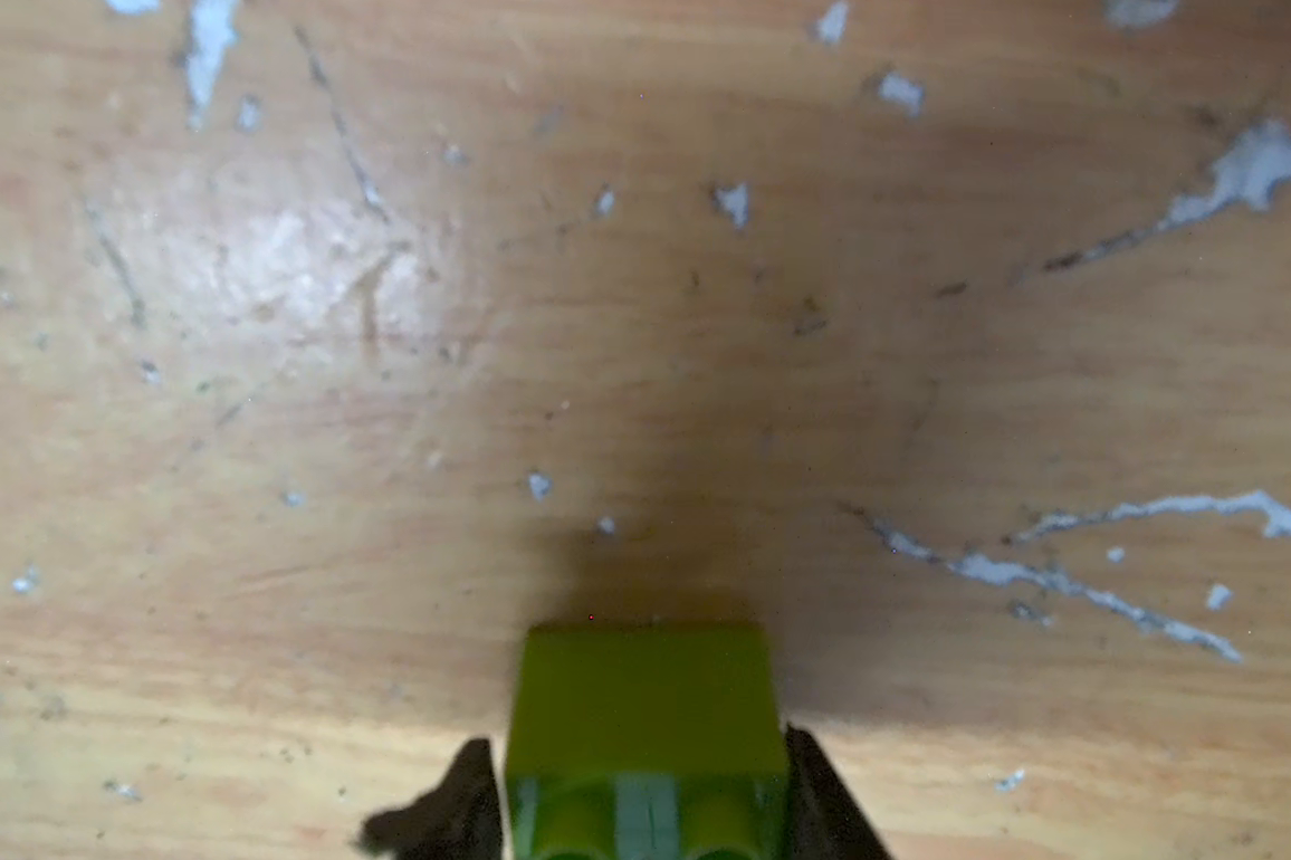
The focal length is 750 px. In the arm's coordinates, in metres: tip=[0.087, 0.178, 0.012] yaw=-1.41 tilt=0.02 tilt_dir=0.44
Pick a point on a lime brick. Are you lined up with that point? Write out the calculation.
Lime brick: at (642, 694)
Going straight down, the gripper lands at: (622, 777)
Gap right in the picture: about 0.002 m
Gap up in the picture: about 0.013 m
Picture right, in the arm's axes = (cos(yaw), sin(yaw)) = (cos(-1.41), sin(-1.41)) = (0.160, -0.987)
Picture up, in the arm's axes = (-sin(yaw), cos(yaw)) = (0.987, 0.160)
Move = gap right * picture right + gap up * picture up = 0.002 * (0.160, -0.987) + 0.013 * (0.987, 0.160) = (0.013, 0.000) m
Goal = tip + move = (0.087, 0.178) + (0.013, 0.000) = (0.100, 0.178) m
Distance to move = sqrt(0.013^2 + 0.000^2) = 0.013 m
Lined up (within 0.02 m)? 0.013 < 0.02, so yes
